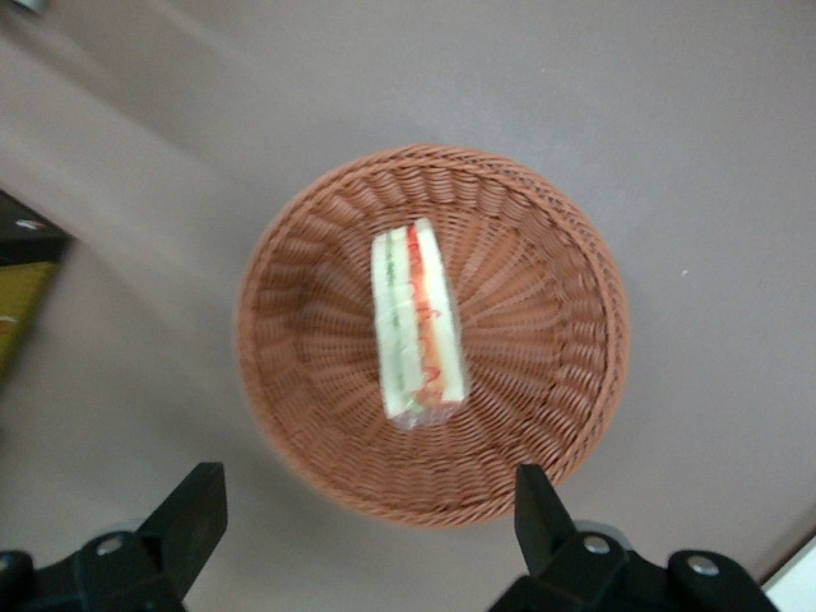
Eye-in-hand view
Tell me the distance from the camera to the round reddish-brown basket. Answer in cm. Reply in plain English.
It's about 38.9 centimeters away.

From this photo, how wide is the sandwich? Answer in cm. Reply in plain English.
Around 5.4 centimeters, I'd say.

What's the distance to the sandwich from the camera position? Answer in cm. Reply in plain English.
Approximately 31.6 centimeters.

